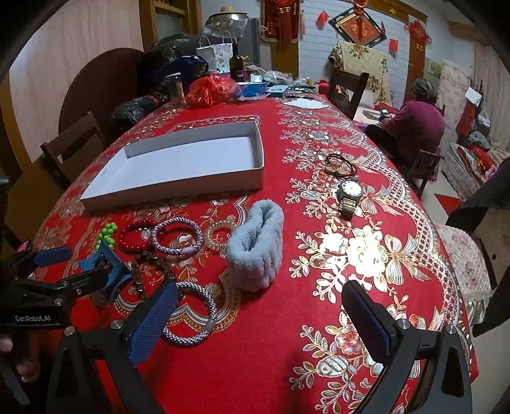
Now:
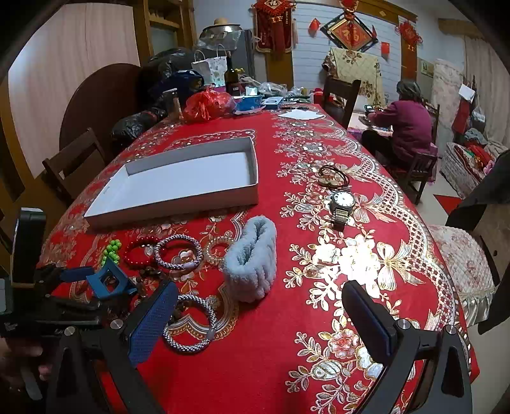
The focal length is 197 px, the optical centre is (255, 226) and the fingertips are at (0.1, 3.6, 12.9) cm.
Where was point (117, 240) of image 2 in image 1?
[113, 223]
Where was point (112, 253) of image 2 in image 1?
[107, 237]
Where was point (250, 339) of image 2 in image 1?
[253, 332]
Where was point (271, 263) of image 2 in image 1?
[277, 250]
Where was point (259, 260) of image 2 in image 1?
[266, 246]
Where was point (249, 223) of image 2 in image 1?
[255, 207]
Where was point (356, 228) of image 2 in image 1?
[364, 219]
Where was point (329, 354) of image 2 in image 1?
[336, 350]
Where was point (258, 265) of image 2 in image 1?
[264, 252]
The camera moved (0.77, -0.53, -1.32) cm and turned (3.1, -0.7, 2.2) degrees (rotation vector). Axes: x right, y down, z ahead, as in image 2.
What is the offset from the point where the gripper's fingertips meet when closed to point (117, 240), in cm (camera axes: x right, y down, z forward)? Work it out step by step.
In image 1: (113, 223)
Lens distortion: too large to triangulate
Estimated depth ≈ 25.3 cm
Right of the camera ≈ -21.6 cm
Down from the camera ≈ 2.3 cm
Offset = (right, down, depth) - fingertips = (-21.6, 2.3, 25.3) - (0.1, 3.6, 12.9) = (-21.7, -1.3, 12.4) cm
Between the fingers? no
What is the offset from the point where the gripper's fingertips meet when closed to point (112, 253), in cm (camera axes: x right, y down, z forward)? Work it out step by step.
In image 1: (107, 237)
Lens distortion: too large to triangulate
Estimated depth ≈ 23.4 cm
Right of the camera ≈ -21.3 cm
Down from the camera ≈ 4.1 cm
Offset = (right, down, depth) - fingertips = (-21.3, 4.1, 23.4) - (0.1, 3.6, 12.9) = (-21.4, 0.5, 10.5) cm
Between the fingers? no
